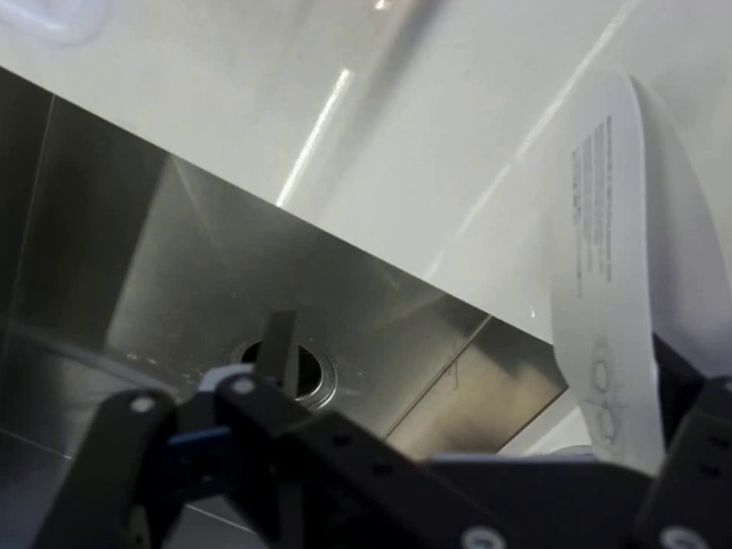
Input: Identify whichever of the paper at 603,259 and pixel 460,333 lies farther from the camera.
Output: I think pixel 460,333.
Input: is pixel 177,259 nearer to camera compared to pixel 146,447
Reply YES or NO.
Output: NO
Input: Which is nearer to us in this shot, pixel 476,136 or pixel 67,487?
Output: Pixel 67,487 sits closer.
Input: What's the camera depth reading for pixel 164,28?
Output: That's 24.5 cm.
